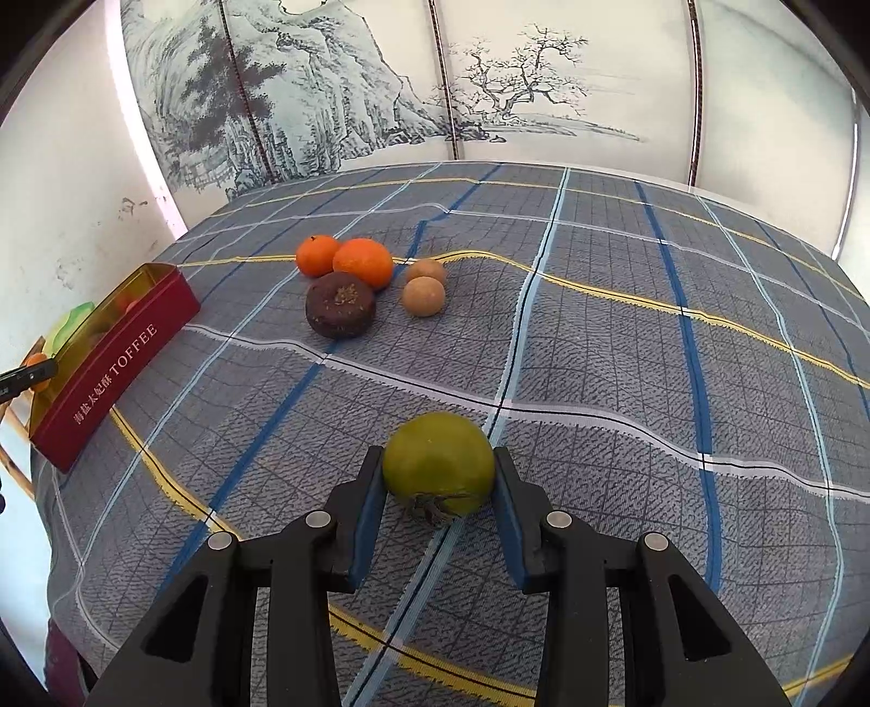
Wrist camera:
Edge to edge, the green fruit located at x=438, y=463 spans 3.7 cm.
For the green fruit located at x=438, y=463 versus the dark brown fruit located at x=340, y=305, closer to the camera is the green fruit.
